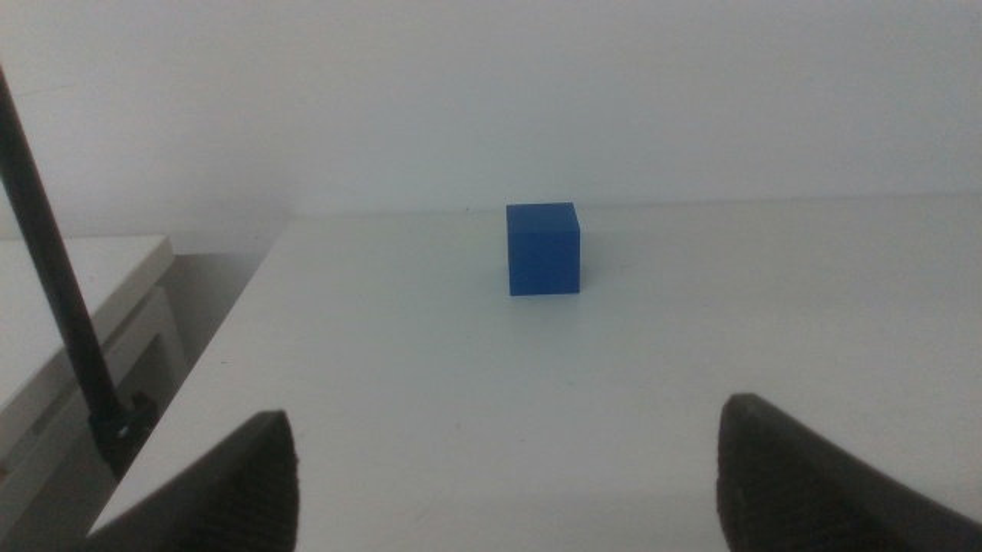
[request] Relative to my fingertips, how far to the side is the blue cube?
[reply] Right: 34 mm
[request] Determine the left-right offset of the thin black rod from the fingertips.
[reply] Left: 287 mm
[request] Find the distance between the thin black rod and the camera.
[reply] 418 mm
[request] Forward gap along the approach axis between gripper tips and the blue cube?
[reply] 370 mm
